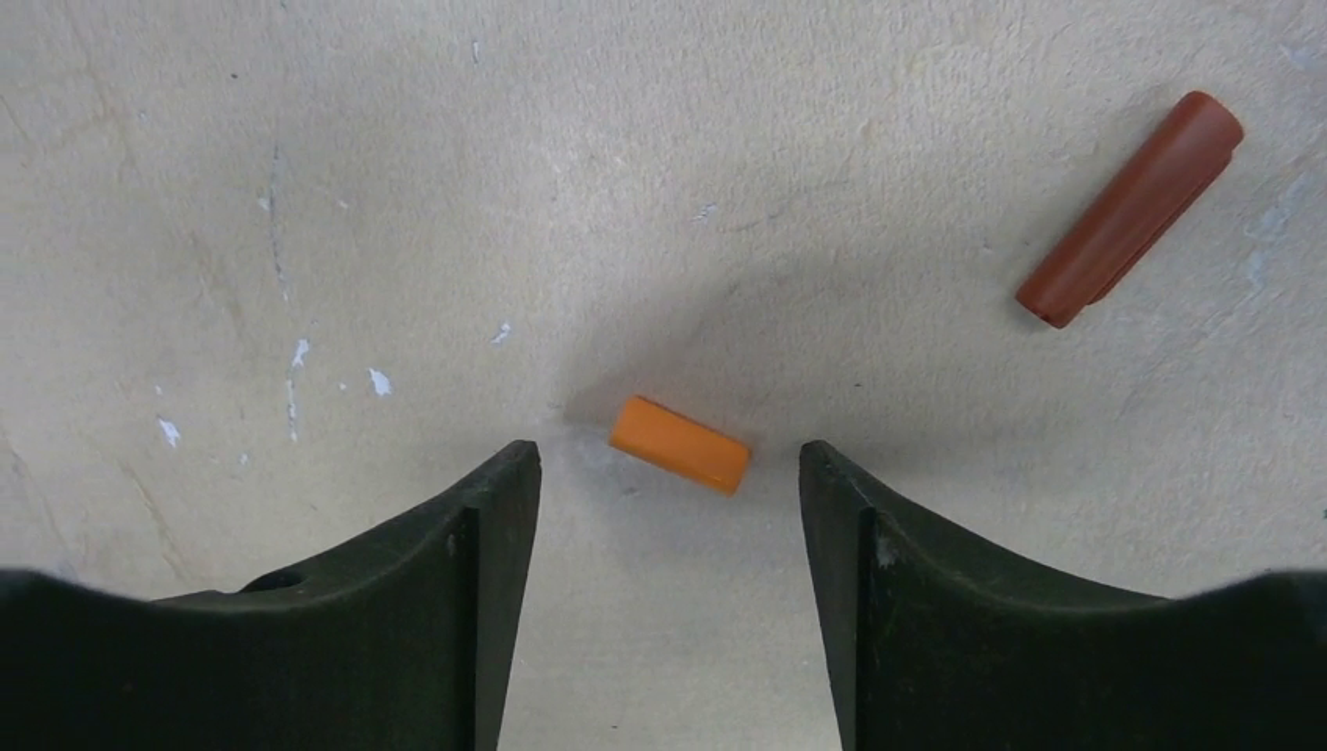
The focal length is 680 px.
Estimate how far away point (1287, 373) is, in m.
0.129
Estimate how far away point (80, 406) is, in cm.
18.8
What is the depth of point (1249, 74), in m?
0.112
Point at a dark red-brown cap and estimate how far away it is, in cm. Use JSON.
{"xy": [1130, 208], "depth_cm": 11.6}
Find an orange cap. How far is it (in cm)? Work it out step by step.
Location: (679, 443)
Endpoints: (619, 418), (745, 473)
Size in the image = sqrt((745 - 619)^2 + (473 - 418)^2) = 137 px
Physical size ≈ 3.1 cm
Depth = focal length * physical size / size in the image = 680 * 3.1 / 137 = 15.4 cm
